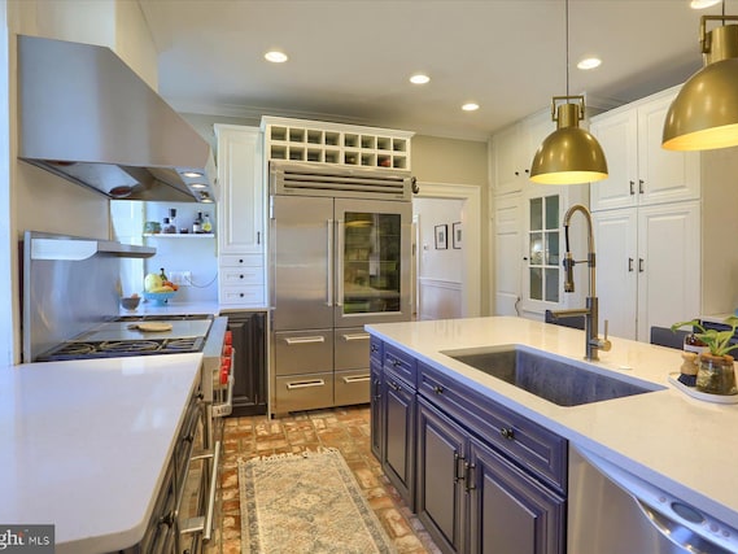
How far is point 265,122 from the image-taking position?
138 inches

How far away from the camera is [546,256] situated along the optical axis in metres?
3.91

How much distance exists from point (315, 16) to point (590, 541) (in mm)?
2695

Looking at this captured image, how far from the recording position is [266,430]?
328cm

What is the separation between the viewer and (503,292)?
14.7 feet

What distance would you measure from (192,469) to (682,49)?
361cm

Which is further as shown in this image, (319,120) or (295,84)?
(319,120)

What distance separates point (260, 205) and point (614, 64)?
2.86 meters

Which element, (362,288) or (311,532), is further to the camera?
(362,288)

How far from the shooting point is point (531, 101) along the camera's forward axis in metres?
3.72

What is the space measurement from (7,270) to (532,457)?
72.9 inches

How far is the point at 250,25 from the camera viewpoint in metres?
2.58

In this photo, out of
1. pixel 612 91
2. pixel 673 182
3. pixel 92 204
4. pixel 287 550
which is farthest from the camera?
pixel 612 91

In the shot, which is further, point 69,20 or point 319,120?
point 319,120

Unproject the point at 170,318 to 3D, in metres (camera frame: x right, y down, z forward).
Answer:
(-1.23, 0.26, 2.72)

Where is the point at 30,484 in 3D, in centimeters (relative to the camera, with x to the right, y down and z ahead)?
(-58, 35, 75)

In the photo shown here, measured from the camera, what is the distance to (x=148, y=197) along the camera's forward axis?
256cm

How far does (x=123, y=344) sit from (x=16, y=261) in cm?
50

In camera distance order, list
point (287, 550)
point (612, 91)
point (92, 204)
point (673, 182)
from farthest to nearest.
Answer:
point (612, 91), point (673, 182), point (92, 204), point (287, 550)

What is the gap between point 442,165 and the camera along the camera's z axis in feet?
14.8

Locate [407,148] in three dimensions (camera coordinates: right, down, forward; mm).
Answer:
(356, -1165, 3914)

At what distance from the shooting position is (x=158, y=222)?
12.3ft

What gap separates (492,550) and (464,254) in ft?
11.6
